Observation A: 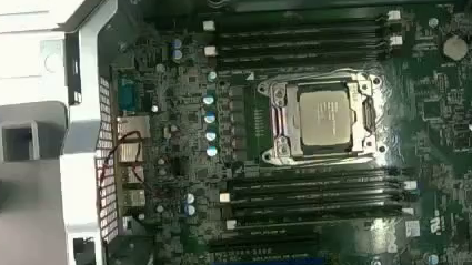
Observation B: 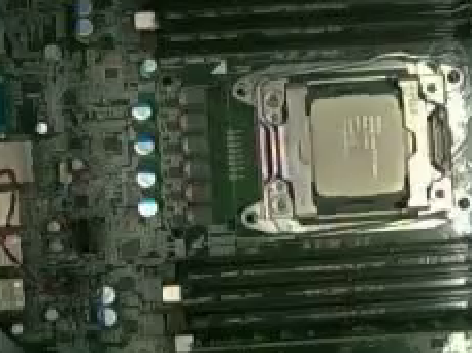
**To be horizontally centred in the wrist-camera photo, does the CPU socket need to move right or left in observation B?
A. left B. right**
A

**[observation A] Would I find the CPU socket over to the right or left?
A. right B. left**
A

